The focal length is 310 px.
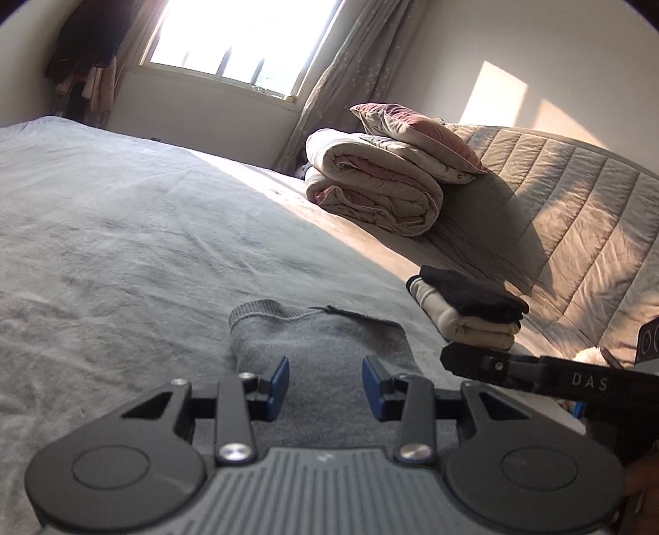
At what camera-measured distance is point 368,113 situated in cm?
124.3

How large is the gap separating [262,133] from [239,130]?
0.185m

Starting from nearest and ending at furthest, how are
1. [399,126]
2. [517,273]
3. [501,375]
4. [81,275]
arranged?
[501,375] < [81,275] < [517,273] < [399,126]

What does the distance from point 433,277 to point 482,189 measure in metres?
0.767

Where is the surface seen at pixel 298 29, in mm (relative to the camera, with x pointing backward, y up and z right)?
(-1869, 2164, -212)

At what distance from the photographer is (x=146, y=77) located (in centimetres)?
163.0

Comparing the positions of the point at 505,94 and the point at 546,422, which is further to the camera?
the point at 505,94

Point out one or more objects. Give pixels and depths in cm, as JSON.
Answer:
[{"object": "bed", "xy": [124, 256], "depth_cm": 31.0}, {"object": "grey garment", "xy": [321, 350], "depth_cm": 21.6}]

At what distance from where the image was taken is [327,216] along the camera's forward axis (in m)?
0.909

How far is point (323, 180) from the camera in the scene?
101.6 cm

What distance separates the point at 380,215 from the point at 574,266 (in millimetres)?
673

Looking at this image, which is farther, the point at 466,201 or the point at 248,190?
the point at 466,201

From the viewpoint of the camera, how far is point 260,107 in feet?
6.762

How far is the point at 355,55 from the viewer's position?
1866 mm

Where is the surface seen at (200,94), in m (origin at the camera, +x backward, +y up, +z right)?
(-1.862, 1.498, -0.945)

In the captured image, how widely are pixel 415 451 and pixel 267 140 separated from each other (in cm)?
250.4

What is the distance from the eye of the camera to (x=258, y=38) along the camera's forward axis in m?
1.836

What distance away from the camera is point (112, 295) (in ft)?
0.805
